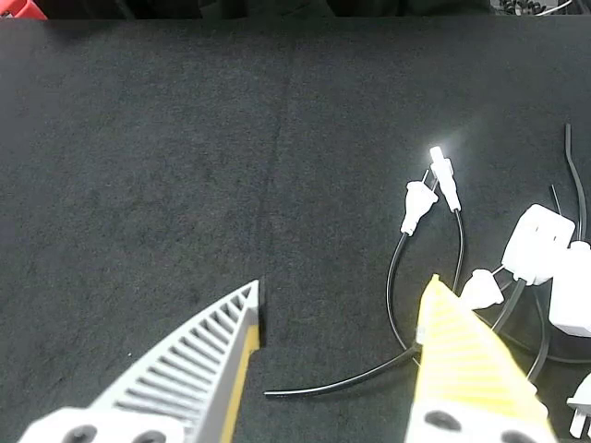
- Say which is nearer to the lens: the surface at [560, 172] or the surface at [80, 98].
- the surface at [560, 172]
- Report the depth value at the surface at [396, 388]. Give it in metres.
- about 0.254 meters
- depth of the surface at [512, 401]
Give it in metres.
- about 0.079 meters
- I need the actual distance from the surface at [310, 106] to the surface at [391, 377], not the on-screen one. Give it in metres.
- about 0.220 meters
